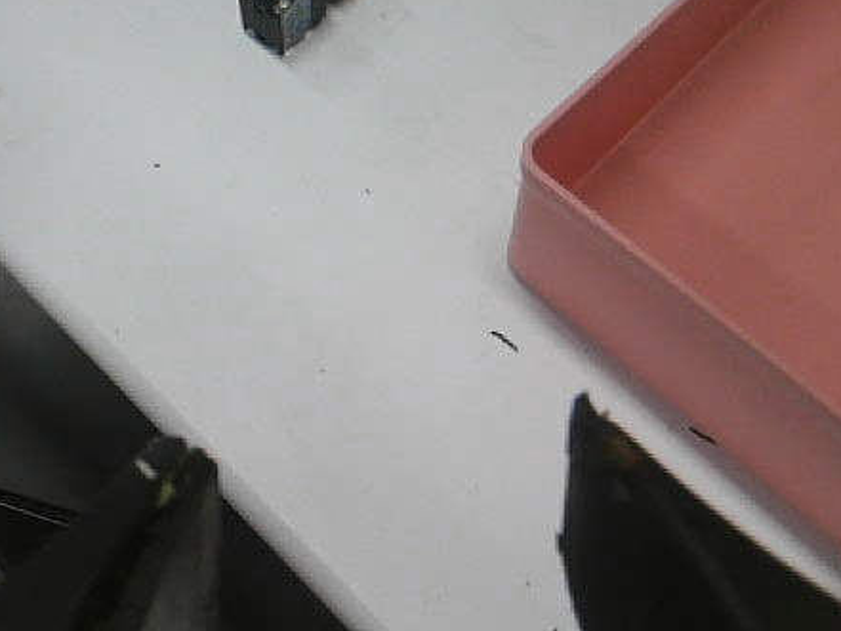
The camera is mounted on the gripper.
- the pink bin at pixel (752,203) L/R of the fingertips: right
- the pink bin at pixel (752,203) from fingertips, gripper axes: right 0.187 m; down 0.076 m; forward 0.354 m
